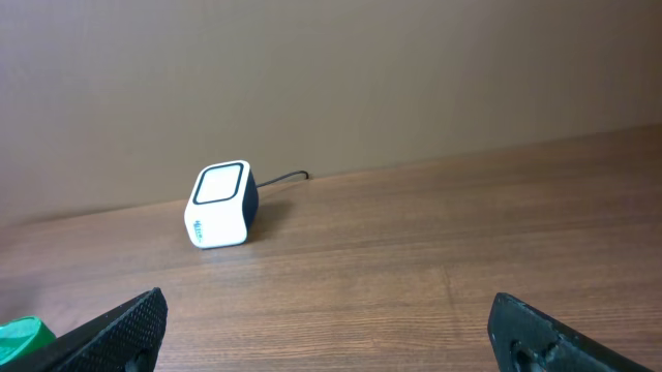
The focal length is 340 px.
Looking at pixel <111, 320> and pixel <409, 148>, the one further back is pixel <409, 148>.
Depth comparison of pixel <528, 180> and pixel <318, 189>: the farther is pixel <318, 189>.
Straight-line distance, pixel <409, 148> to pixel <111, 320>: 57.2 cm.
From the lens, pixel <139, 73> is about 58.0 cm away.
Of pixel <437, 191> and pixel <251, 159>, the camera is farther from pixel <251, 159>.
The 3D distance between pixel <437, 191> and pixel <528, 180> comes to 12.7 cm.
